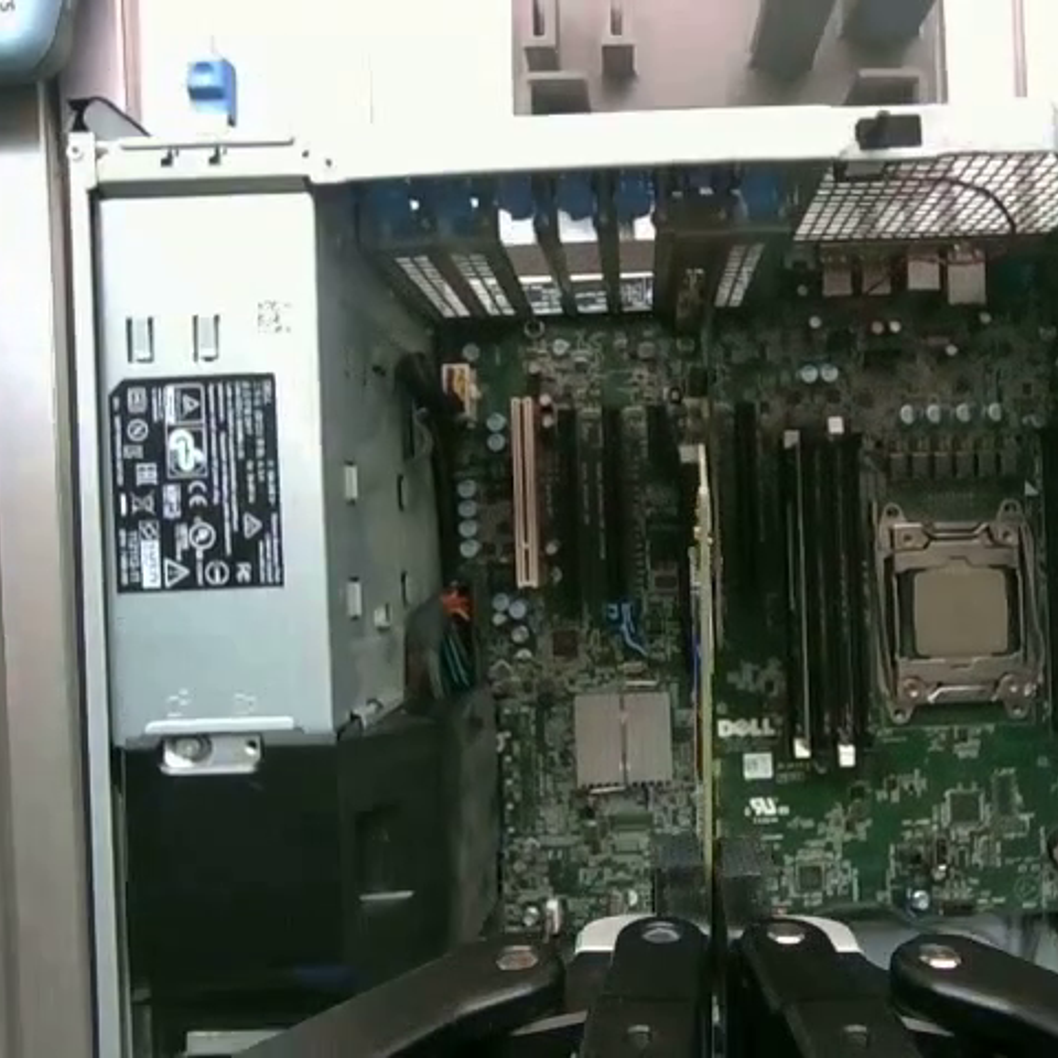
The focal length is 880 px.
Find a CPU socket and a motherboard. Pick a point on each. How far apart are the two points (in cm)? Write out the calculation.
CPU socket: pixel (955, 578), depth ~ 40.2 cm
Motherboard: pixel (790, 563), depth ~ 40.3 cm
Difference across the image ~ 7.7 cm
Depth difference = 40.3 - 40.2 = 0.1 cm
Total distance = sqrt(difference across the image**2 + depth difference**2) = sqrt(7.7**2 + 0.1**2) = 7.7 cm
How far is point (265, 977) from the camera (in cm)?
26.1
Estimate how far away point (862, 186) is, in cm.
31.4
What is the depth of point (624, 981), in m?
0.105
